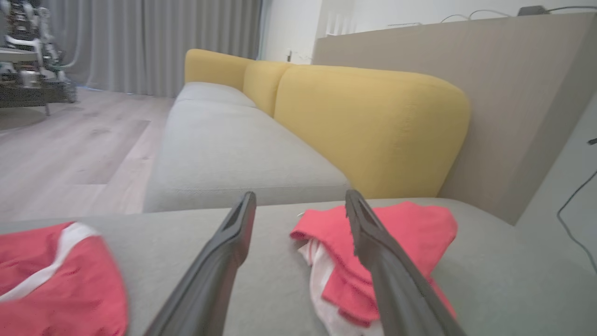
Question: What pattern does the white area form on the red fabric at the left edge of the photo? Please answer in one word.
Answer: Stripes

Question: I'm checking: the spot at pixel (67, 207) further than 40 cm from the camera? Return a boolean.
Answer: true

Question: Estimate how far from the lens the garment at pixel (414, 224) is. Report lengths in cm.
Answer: 25.9

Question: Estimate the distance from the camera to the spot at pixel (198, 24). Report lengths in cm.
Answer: 290.5

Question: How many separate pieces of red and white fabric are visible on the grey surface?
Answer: There are two pieces of red and white fabric.

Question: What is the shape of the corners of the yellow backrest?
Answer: Smoothly rounded

